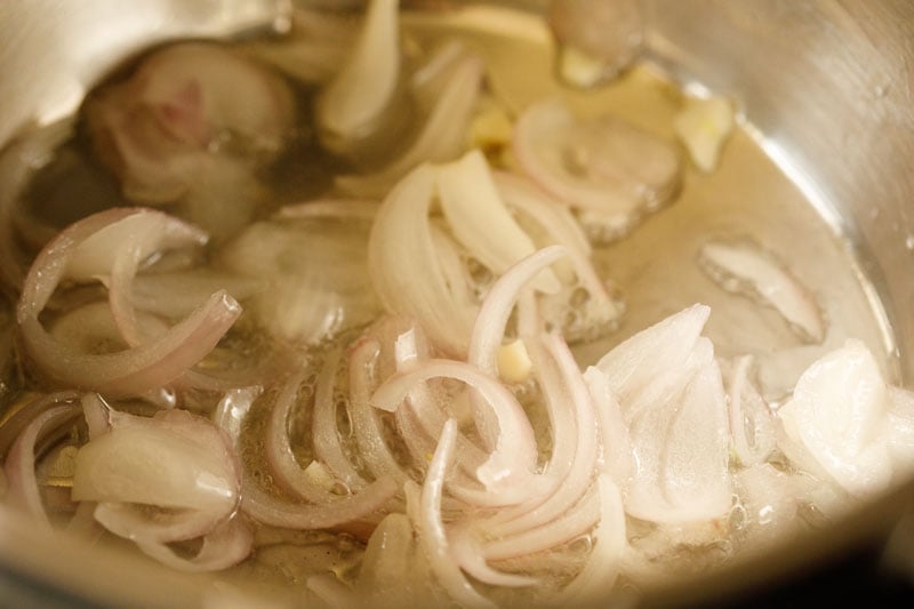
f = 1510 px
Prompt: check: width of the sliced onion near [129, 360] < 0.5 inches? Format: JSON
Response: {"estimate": false}

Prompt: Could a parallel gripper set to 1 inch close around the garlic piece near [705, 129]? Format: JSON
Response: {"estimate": true}

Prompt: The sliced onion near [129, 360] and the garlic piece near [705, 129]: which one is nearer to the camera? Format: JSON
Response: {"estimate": "sliced onion"}

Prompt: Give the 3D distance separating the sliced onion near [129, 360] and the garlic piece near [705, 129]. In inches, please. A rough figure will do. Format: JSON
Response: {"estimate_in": 5}

